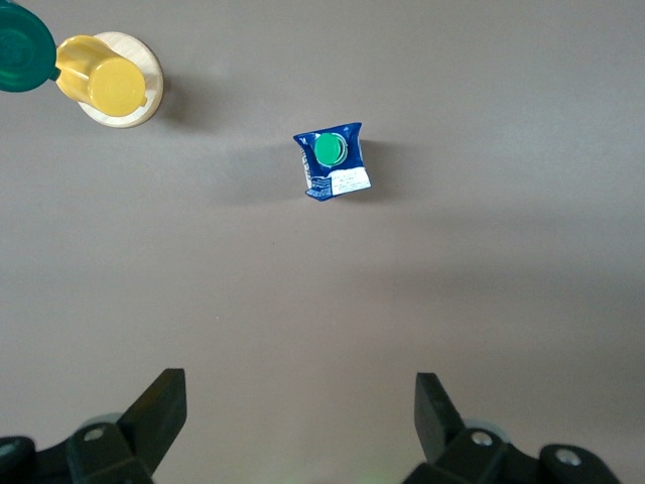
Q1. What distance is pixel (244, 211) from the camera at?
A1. Depth: 57.4 centimetres.

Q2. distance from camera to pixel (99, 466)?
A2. Its depth is about 9.2 centimetres.

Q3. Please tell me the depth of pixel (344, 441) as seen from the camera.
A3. The camera is 62.5 centimetres from pixel (344, 441).

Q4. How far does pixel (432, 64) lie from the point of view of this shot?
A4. Looks like 53.0 centimetres.

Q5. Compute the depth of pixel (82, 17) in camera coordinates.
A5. Maybe 53.2 centimetres.

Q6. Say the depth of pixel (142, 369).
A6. 62.0 centimetres, roughly.

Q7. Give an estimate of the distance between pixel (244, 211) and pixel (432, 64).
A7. 33.4 centimetres or so.

